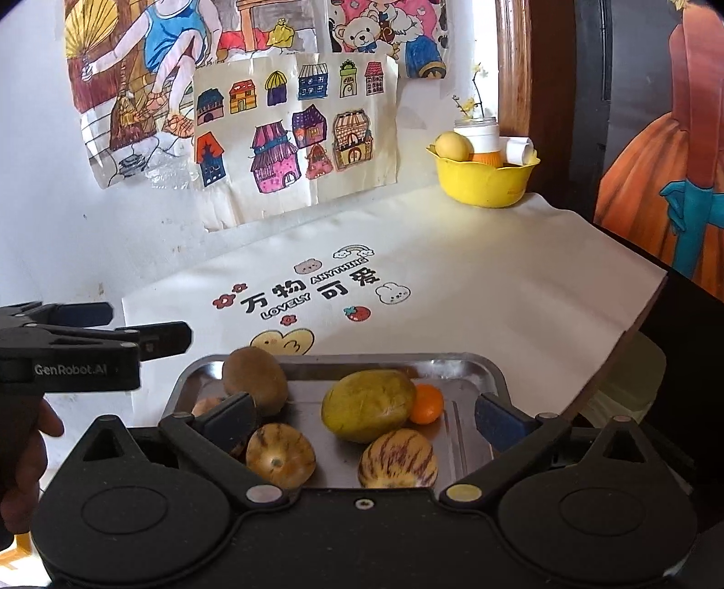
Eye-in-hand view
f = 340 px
<question>What distance is the yellow bowl at (489,181) from the camera at? Tell me briefly.</question>
<answer>0.528 metres, roughly.</answer>
<question>What distance is the brown kiwi at (255,380) from the camera at? Tell me briefly.</question>
<answer>0.258 metres, roughly.</answer>
<question>What distance is the greenish-yellow mango at (368,405) from the camera at? Tell me briefly.</question>
<answer>0.227 metres, roughly.</answer>
<question>What distance is the yellow fruit at (450,146) from the camera at? Tell me briefly.</question>
<answer>0.520 metres, roughly.</answer>
<question>What distance is the spot at pixel (599,200) from the camera at? Tell me briefly.</question>
<answer>0.682 metres, roughly.</answer>
<question>What distance is the small orange at (426,404) from the camera at? Tell me briefly.</question>
<answer>0.250 metres, roughly.</answer>
